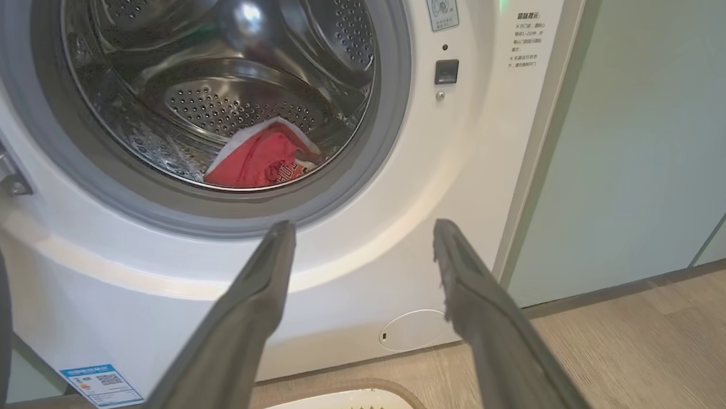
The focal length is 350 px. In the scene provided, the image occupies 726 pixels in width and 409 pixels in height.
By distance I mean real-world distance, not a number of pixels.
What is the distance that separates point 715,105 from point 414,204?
403 mm

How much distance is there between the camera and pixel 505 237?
48.7cm

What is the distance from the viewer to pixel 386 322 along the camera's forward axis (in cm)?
53.7

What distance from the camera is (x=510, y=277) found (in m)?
0.537

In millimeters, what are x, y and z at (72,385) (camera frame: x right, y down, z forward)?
(-412, 257, 507)

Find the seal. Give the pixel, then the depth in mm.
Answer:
(219, 216), 401 mm

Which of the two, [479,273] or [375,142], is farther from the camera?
[375,142]

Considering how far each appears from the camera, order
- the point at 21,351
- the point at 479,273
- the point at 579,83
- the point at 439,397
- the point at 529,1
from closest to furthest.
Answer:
the point at 479,273 → the point at 529,1 → the point at 579,83 → the point at 21,351 → the point at 439,397

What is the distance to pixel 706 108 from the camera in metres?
0.408

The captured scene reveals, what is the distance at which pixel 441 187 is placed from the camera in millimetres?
397

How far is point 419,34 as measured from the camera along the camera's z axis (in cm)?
30.3

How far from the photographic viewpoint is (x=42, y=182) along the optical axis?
0.322m

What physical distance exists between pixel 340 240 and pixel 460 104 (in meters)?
0.211

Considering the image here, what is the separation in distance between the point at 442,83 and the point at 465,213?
16.3 cm

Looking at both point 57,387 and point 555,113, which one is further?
point 57,387

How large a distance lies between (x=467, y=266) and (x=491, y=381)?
2.5 centimetres

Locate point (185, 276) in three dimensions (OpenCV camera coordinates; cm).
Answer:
(-20.9, 8.4, 42.7)

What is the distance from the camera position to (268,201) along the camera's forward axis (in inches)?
16.94
